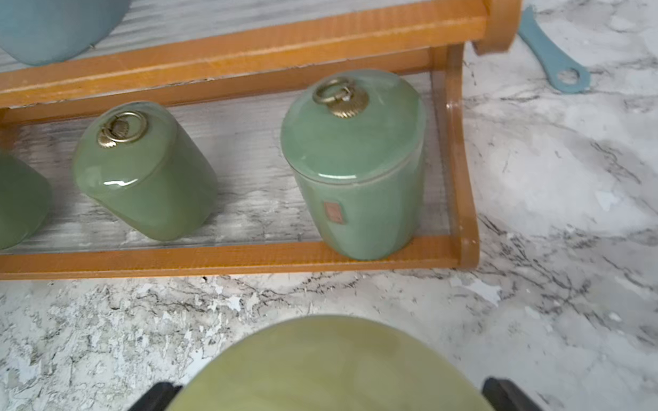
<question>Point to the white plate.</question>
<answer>I can't find the white plate in this picture.</answer>
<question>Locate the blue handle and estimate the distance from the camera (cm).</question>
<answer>(550, 54), 31.4 cm</answer>
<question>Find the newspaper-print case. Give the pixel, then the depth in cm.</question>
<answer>I don't see a newspaper-print case.</answer>
